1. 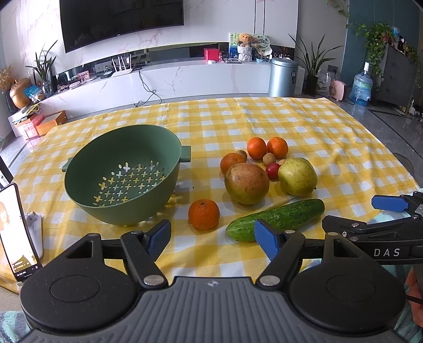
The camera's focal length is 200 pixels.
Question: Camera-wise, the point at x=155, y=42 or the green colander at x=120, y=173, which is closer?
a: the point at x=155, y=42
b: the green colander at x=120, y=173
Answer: b

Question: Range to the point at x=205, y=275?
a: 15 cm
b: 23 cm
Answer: b

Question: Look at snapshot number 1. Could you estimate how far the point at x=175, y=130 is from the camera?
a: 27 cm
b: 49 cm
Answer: b

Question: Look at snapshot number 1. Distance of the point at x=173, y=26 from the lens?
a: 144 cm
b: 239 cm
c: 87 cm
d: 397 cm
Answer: a

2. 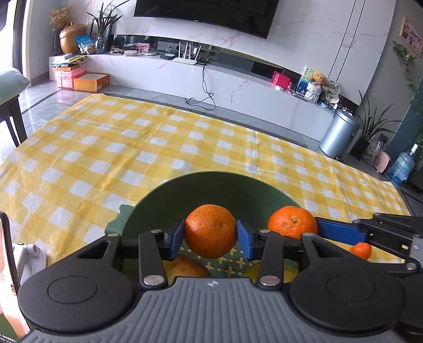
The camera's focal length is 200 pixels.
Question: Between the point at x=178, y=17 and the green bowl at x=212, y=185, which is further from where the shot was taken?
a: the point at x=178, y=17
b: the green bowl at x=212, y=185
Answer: a

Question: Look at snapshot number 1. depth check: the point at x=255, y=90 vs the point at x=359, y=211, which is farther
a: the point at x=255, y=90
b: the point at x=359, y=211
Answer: a

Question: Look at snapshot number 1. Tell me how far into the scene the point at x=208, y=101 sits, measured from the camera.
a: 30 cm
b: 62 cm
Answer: b

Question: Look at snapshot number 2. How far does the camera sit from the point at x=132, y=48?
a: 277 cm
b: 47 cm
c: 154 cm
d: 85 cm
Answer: c

